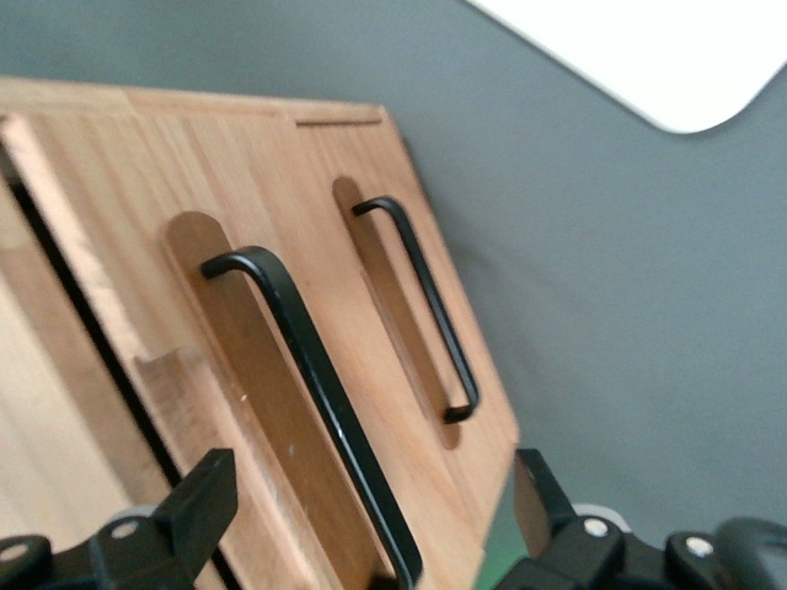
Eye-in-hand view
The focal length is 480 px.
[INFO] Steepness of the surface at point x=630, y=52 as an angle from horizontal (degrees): 2
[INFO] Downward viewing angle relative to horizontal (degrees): 57
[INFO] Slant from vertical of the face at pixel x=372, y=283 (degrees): 1
